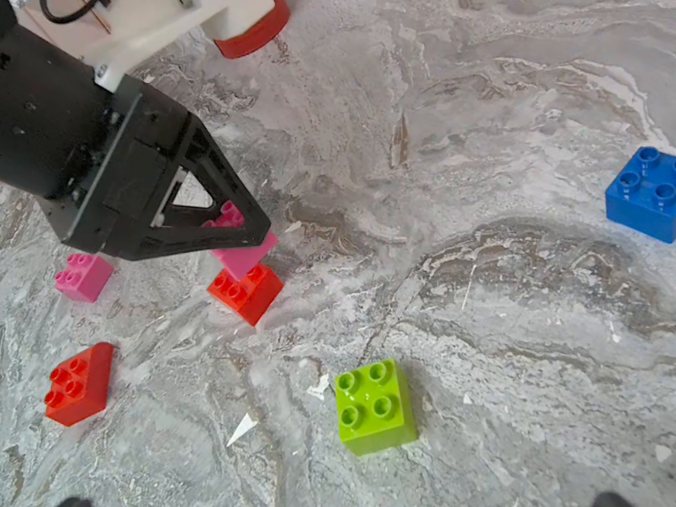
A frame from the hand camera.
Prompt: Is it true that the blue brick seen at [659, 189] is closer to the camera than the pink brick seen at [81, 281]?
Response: yes

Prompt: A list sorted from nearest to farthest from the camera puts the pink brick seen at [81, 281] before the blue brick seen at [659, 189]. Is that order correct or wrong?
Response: wrong

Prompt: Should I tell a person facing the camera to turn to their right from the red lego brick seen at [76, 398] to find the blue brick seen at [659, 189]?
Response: no

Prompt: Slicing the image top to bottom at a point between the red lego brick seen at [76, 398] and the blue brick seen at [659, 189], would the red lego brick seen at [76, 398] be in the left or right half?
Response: left

